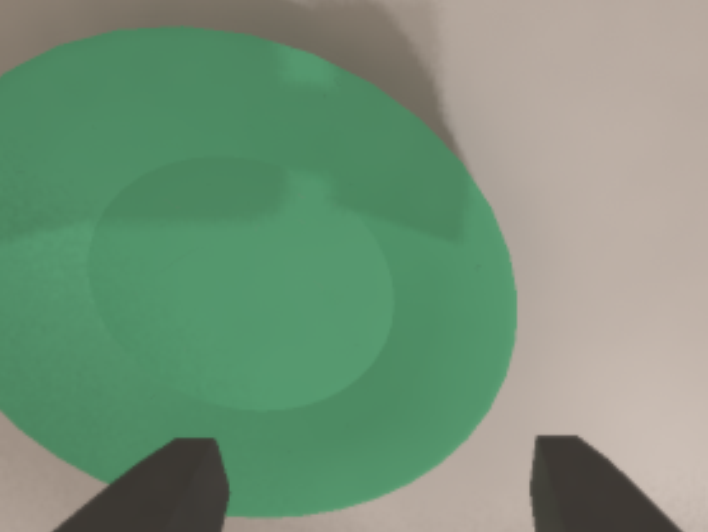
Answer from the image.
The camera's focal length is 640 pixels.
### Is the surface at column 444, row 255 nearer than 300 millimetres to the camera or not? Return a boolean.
true

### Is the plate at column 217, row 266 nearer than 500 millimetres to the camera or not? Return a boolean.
true

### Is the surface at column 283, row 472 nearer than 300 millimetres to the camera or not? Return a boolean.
true

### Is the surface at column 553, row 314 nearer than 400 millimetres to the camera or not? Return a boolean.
true

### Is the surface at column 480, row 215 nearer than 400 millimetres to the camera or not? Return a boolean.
true

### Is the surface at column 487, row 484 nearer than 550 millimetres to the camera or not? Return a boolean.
true

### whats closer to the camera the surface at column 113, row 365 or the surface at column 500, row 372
Looks like the surface at column 500, row 372.

